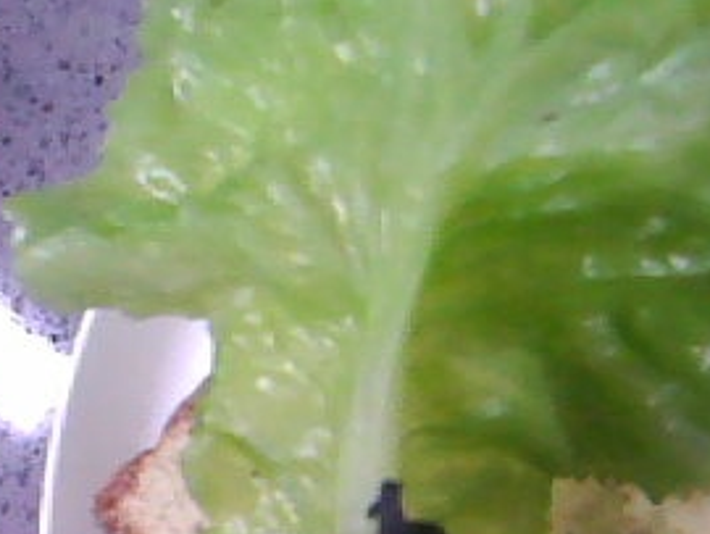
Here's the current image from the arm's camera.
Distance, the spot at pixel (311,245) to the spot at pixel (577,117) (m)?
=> They're about 0.03 m apart.
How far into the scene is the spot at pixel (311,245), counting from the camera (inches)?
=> 6 in or so.
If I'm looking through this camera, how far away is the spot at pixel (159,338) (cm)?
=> Approximately 23 cm.
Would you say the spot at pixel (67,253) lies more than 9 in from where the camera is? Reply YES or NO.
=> NO
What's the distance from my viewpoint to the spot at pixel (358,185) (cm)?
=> Somewhere near 14 cm.
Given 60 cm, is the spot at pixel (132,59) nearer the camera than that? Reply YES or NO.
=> YES
